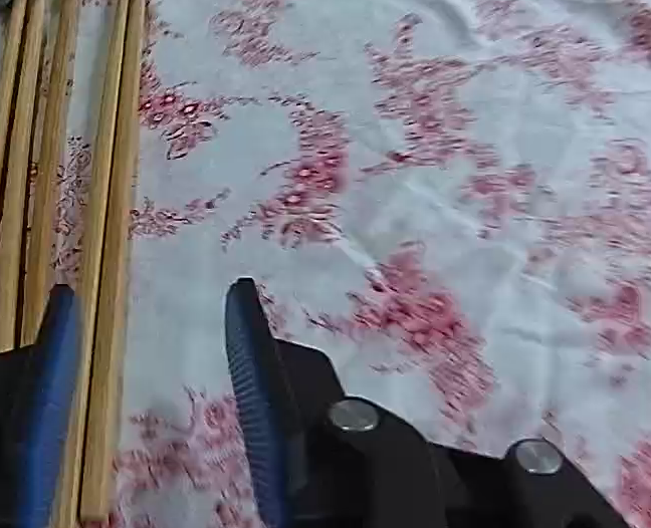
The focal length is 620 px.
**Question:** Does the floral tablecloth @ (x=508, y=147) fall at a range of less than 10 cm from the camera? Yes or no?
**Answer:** No

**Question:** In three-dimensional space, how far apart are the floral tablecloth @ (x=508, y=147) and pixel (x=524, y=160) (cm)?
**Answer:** That's roughly 0.8 cm.

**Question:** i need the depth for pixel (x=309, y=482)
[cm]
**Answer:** The camera is 7.9 cm from pixel (x=309, y=482).

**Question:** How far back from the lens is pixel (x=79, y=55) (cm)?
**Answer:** Its depth is about 23.7 cm.

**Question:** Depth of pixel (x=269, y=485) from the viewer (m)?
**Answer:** The depth is 0.082 m.

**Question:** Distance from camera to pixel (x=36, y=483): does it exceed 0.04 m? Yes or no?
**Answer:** Yes

